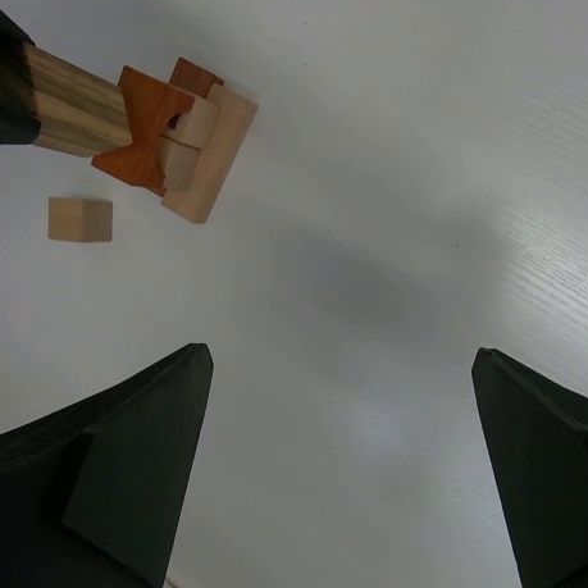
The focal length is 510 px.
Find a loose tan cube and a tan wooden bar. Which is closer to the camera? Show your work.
Loose tan cube: pixel (80, 219), depth ≈ 34.3 cm
Tan wooden bar: pixel (68, 101), depth ≈ 21.2 cm
Depths: 21.2 < 34.3
Answer: tan wooden bar
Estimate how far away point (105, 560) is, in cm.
8.5
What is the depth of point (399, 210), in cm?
32.2
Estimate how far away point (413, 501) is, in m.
0.340
